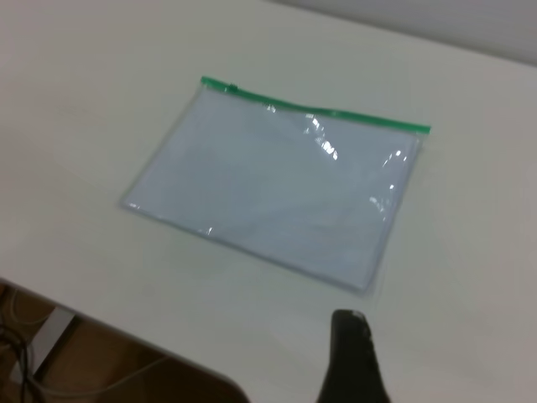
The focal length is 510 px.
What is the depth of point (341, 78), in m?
0.723
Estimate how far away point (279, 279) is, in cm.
55.5
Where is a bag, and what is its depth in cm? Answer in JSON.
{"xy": [277, 193], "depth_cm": 61.9}
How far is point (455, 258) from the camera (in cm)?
56.1
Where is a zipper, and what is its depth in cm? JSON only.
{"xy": [311, 110], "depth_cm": 69.2}
